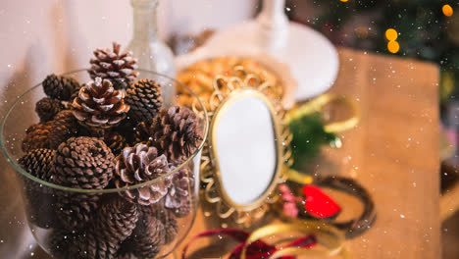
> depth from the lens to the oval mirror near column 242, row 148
68.5 centimeters.
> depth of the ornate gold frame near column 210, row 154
66.1 centimeters.
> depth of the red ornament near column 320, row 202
73.5 centimeters.
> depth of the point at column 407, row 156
79.3 centimeters.
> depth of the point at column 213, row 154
66.0 centimeters.
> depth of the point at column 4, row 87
60.2 centimeters.
